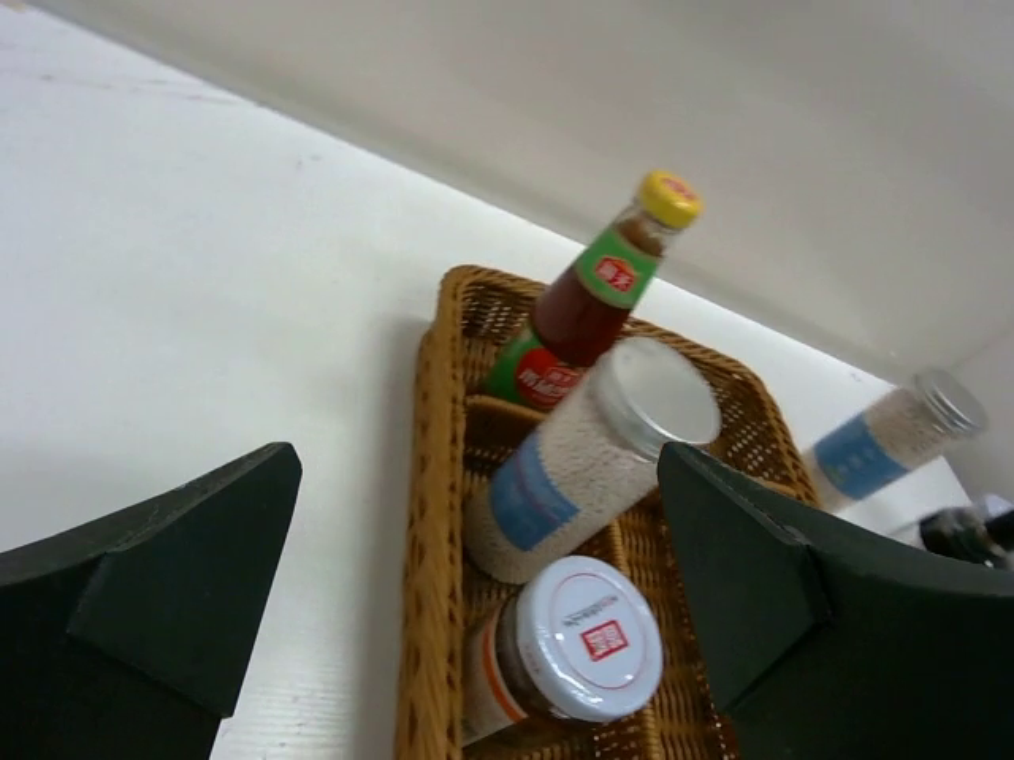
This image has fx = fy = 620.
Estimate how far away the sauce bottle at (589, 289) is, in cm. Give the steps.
Real span: about 4.2 cm
Edge pixels: (567, 270), (625, 321)
Apparent span = sqrt((625 - 567)^2 + (321 - 270)^2) = 77 px
Depth = focal length * real span / apparent span = 620 * 4.2 / 77 = 33.8 cm
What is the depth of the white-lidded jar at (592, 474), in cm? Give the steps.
Real span: about 5.3 cm
Edge pixels: (547, 419), (621, 510)
Apparent span = sqrt((621 - 547)^2 + (510 - 419)^2) = 117 px
Depth = focal length * real span / apparent span = 620 * 5.3 / 117 = 28.1 cm
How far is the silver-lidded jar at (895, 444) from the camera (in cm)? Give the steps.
Real span: about 5.8 cm
Edge pixels: (873, 404), (911, 471)
Apparent span = sqrt((911 - 873)^2 + (471 - 404)^2) = 77 px
Depth = focal length * real span / apparent span = 620 * 5.8 / 77 = 46.7 cm
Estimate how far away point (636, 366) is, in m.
0.260
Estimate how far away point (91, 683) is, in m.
0.076
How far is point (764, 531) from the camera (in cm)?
9.1
